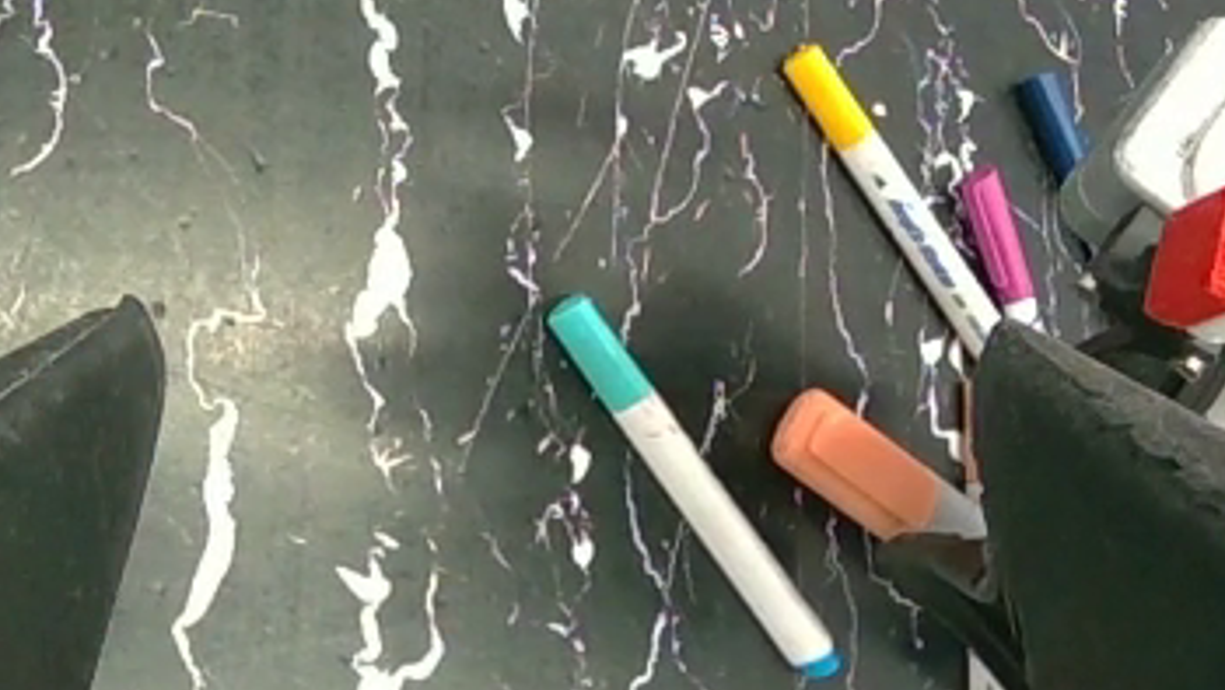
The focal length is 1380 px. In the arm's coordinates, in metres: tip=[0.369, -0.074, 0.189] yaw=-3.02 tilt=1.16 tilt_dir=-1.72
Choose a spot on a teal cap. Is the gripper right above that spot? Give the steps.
Teal cap: at (579, 323)
Where the gripper would land: (156, 401)
Offset right in the picture: about 0.099 m
Offset up in the picture: about 0.021 m
Picture right, in the arm's axes = (cos(yaw), sin(yaw)) = (cos(-3.02), sin(-3.02)) = (-0.993, -0.121)
Picture up, in the arm's axes = (-sin(yaw), cos(yaw)) = (0.121, -0.993)
Move = offset right * picture right + offset up * picture up = 0.099 * (-0.993, -0.121) + 0.021 * (0.121, -0.993) = (-0.096, -0.033) m
New position = tip + move = (0.369, -0.074) + (-0.096, -0.033) = (0.273, -0.107) m
Distance to move = sqrt((-0.096)^2 + (-0.033)^2) = 0.102 m
Lined up (within 0.02 m)? 0.102 >= 0.02, so no
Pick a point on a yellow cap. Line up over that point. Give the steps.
Yellow cap: at (813, 71)
Where the gripper would land: (156, 401)
Offset right in the picture: about 0.176 m
Offset up in the picture: about 0.097 m
Picture right, in the arm's axes = (cos(yaw), sin(yaw)) = (cos(-3.02), sin(-3.02)) = (-0.993, -0.121)
Picture up, in the arm's axes = (-sin(yaw), cos(yaw)) = (0.121, -0.993)
Move = offset right * picture right + offset up * picture up = 0.176 * (-0.993, -0.121) + 0.097 * (0.121, -0.993) = (-0.163, -0.118) m
New position = tip + move = (0.369, -0.074) + (-0.163, -0.118) = (0.206, -0.192) m
Distance to move = sqrt((-0.163)^2 + (-0.118)^2) = 0.201 m
Lined up already (within 0.02 m)? 0.201 >= 0.02, so no
